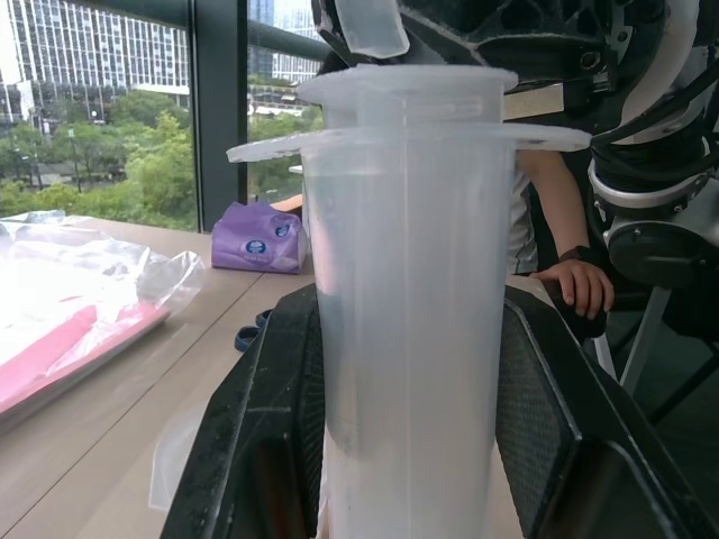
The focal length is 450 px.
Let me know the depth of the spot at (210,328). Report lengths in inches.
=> 17.6 in
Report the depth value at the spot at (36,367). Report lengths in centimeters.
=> 32.5 cm
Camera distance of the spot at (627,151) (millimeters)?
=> 244 mm
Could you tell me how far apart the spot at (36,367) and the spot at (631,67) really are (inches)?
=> 15.5 in
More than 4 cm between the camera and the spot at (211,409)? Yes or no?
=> yes
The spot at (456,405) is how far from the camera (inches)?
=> 3.1 in
